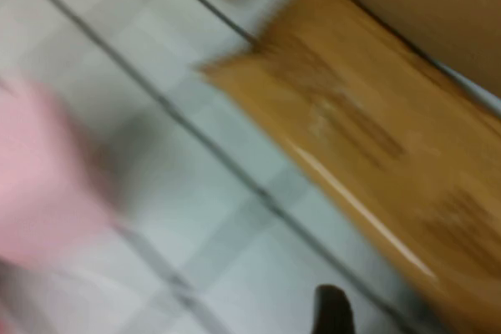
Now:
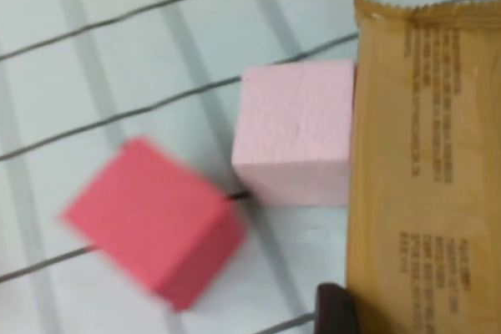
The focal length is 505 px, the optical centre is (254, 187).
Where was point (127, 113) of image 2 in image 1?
out of view
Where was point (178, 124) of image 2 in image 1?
out of view
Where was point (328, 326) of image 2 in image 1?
on the gripper
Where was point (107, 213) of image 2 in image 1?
out of view
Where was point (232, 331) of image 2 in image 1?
out of view
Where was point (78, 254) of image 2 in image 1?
out of view
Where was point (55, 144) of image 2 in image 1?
out of view
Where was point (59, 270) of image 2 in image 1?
out of view
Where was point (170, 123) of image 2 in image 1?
out of view
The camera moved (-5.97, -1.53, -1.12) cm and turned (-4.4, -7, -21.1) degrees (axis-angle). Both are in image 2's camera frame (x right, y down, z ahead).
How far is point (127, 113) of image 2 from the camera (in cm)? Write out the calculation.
Same point in image 1: out of view, so can't triangulate
Depth ≈ 20.2 cm
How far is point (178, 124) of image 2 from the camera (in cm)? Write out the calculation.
Same point in image 1: out of view, so can't triangulate
Depth ≈ 19.9 cm
